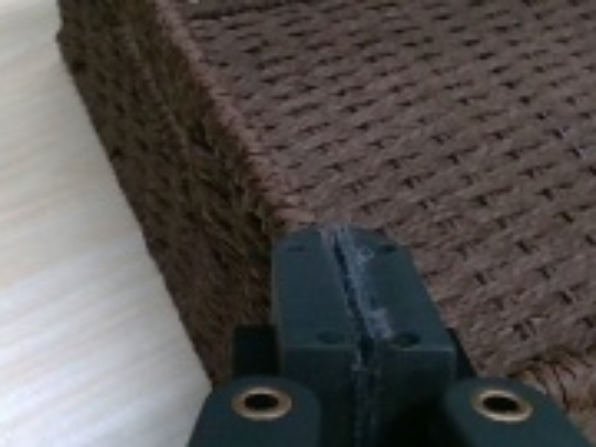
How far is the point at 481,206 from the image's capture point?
0.282 metres

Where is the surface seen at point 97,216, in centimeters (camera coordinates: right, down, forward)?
(-7.8, -0.2, 27.7)

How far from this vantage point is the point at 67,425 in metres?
0.224

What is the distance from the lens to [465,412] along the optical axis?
7.2 centimetres

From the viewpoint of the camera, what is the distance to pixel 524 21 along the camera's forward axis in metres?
0.363

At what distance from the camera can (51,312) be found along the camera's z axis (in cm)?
24.9

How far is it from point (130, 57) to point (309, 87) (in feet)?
0.361

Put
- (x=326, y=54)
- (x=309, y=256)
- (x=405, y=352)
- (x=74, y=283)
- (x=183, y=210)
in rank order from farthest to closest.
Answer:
(x=326, y=54) > (x=74, y=283) > (x=183, y=210) > (x=309, y=256) > (x=405, y=352)

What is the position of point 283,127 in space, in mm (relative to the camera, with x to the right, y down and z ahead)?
(-6, -39, 295)

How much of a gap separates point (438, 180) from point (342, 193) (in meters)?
0.041

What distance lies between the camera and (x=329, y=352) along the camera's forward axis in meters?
0.079

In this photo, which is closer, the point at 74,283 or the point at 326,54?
the point at 74,283

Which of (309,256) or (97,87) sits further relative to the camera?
(97,87)

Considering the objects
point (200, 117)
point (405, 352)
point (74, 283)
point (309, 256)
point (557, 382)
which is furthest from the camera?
point (74, 283)

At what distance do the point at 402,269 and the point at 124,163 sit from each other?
7.46 inches

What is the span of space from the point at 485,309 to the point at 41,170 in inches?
7.12

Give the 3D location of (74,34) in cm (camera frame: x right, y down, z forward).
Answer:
(-9.1, -7.7, 29.0)

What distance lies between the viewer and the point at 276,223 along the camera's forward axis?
13.5 cm

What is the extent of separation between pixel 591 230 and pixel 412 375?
0.227 meters

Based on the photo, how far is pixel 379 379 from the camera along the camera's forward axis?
80mm

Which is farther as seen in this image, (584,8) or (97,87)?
(584,8)

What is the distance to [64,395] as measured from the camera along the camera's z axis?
0.230m

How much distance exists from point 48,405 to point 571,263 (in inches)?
7.56
